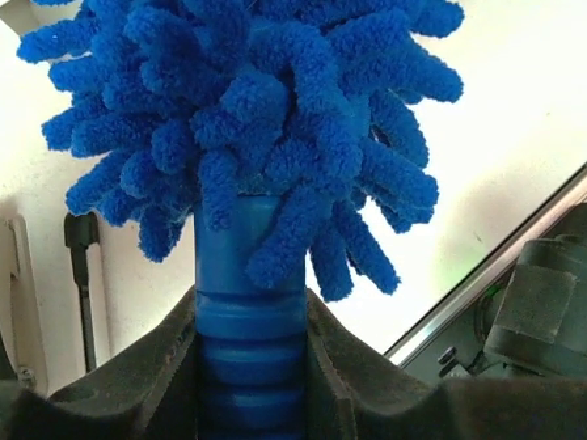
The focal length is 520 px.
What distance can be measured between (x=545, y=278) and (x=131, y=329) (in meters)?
0.293

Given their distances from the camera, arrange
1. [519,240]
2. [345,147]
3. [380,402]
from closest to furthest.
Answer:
1. [380,402]
2. [345,147]
3. [519,240]

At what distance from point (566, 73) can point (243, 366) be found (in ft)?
1.343

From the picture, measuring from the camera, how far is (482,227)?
401mm

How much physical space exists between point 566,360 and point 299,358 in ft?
0.636

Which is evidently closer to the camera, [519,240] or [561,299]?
[561,299]

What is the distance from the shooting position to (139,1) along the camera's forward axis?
9.8 centimetres

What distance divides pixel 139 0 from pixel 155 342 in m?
0.066

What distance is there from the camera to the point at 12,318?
1.248 ft

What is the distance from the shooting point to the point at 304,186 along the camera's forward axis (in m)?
0.103

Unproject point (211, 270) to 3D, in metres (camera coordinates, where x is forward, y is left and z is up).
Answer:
(0.106, 0.017, -0.011)

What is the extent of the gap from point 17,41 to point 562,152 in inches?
16.19

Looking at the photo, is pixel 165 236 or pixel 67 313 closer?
pixel 165 236

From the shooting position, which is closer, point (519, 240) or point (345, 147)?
point (345, 147)

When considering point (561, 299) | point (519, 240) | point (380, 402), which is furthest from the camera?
point (519, 240)

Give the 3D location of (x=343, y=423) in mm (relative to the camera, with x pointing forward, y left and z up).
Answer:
(67, -7, -27)

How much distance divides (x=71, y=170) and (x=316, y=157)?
374 mm

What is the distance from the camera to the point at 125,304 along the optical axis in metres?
0.401

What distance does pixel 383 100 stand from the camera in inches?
4.42

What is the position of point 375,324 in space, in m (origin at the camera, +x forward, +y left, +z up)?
(0.393, -0.061, -0.079)

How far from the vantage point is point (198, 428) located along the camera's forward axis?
4.16 inches

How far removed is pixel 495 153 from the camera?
1.341 ft

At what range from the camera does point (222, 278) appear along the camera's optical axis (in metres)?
0.105
